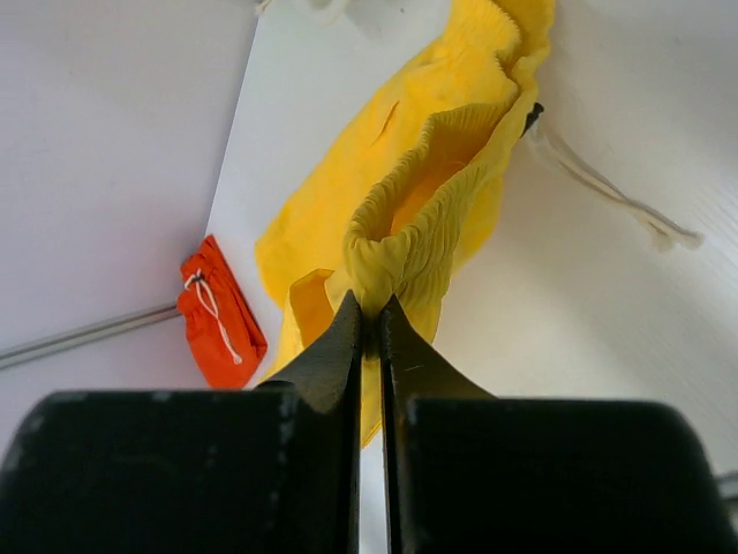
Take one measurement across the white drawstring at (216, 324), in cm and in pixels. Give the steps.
Actual size: about 20.0 cm
Edge pixels: (190, 275), (237, 363)
Apparent size = sqrt((237 - 190)^2 + (363 - 275)^2) = 100 px
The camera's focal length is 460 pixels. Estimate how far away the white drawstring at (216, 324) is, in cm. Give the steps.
Depth = focal length * actual size / apparent size = 460 * 20.0 / 100 = 92.0 cm
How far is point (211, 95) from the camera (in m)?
0.64
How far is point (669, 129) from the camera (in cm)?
32.1
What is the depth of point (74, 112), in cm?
55.0
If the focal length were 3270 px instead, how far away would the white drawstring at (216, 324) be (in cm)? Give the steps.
Depth = focal length * actual size / apparent size = 3270 * 20.0 / 100 = 654.0 cm
